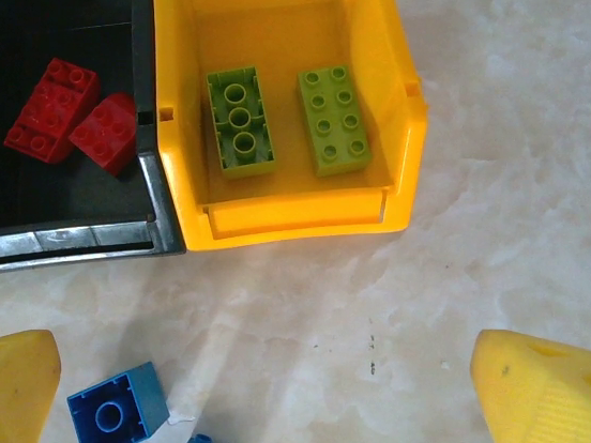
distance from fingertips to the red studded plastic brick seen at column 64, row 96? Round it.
~0.23 metres

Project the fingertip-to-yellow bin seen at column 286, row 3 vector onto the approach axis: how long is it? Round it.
~0.25 metres

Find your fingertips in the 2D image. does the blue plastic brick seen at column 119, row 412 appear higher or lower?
Lower

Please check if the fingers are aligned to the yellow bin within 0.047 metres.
No

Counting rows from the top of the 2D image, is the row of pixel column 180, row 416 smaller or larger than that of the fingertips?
Larger

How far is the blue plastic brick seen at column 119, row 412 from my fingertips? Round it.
~0.15 metres

